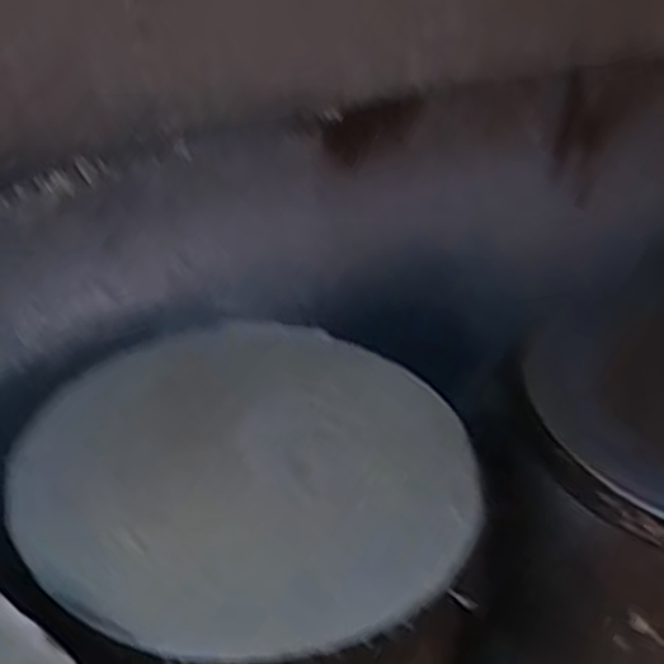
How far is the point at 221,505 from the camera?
0.68 meters

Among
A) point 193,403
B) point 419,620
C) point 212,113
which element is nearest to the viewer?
point 419,620

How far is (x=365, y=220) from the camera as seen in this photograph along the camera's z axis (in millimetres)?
1105

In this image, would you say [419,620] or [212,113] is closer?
[419,620]

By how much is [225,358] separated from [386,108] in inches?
19.86

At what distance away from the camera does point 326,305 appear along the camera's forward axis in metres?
1.12

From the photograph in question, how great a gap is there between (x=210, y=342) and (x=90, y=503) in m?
0.22

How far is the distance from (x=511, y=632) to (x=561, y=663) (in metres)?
0.06

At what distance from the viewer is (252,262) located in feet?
3.54

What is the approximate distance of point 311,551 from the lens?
650 millimetres

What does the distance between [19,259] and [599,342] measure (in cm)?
70.3

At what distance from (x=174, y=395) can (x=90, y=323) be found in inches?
9.35

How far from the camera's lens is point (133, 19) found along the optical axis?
1.00m

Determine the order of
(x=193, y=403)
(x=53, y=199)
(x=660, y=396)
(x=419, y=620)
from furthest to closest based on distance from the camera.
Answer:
1. (x=660, y=396)
2. (x=53, y=199)
3. (x=193, y=403)
4. (x=419, y=620)

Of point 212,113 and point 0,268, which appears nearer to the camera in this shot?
point 0,268

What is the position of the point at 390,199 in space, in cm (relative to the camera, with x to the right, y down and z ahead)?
(7.1, -16.2, 111.3)

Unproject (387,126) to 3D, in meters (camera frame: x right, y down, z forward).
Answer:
(0.068, -0.251, 1.115)

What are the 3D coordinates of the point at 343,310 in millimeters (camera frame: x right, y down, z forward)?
(14, -26, 1108)

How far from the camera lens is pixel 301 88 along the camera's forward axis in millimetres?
1064

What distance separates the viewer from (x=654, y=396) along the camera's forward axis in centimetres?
117.4

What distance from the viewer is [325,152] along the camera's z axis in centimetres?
107.8

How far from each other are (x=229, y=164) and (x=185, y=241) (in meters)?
0.10

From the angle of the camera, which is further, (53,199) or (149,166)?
(149,166)
